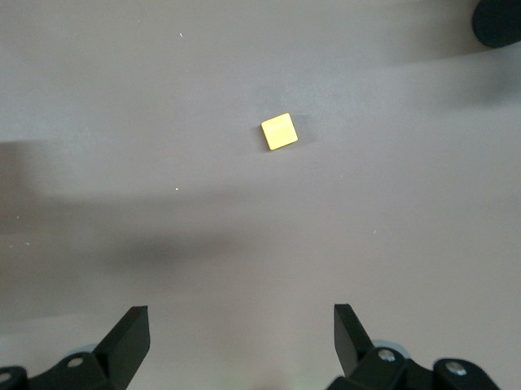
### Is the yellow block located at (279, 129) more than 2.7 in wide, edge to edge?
no

